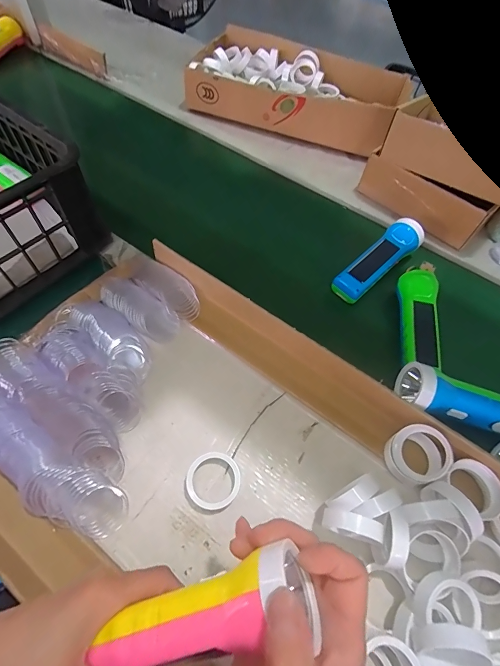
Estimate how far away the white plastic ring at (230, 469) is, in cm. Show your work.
Opposite edges: (212, 451), (212, 513)
Actual size: about 6.2 cm
Size in the image = 513 - 451 = 62 px
Focal length: about 340 px
Distance = focal length * actual size / size in the image = 340 * 6.2 / 62 = 34.0 cm
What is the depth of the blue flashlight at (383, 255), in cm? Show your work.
Opposite edges: (339, 297), (418, 223)
Actual size: about 16.2 cm
Size in the image = sqrt((418 - 339)^2 + (297 - 223)^2) = 108 px
Distance = focal length * actual size / size in the image = 340 * 16.2 / 108 = 51.0 cm
